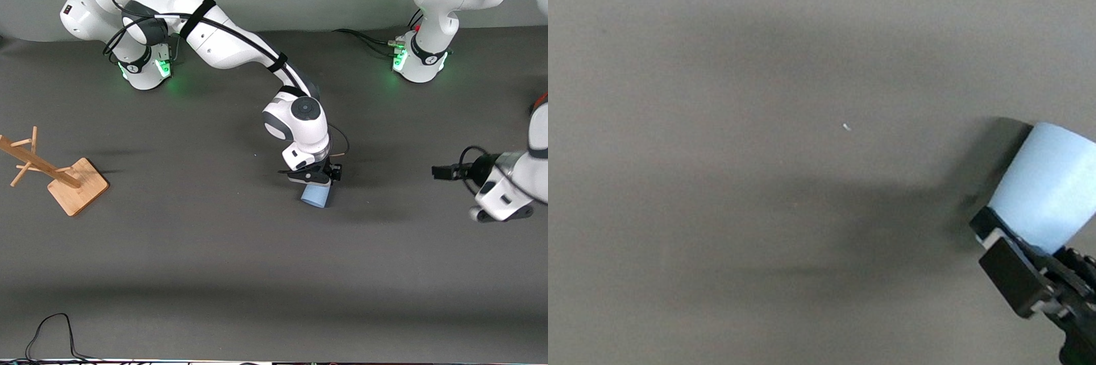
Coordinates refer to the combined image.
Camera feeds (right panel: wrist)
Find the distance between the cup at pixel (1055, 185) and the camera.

38.7 centimetres.

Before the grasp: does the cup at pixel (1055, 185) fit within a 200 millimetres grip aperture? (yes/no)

Yes.

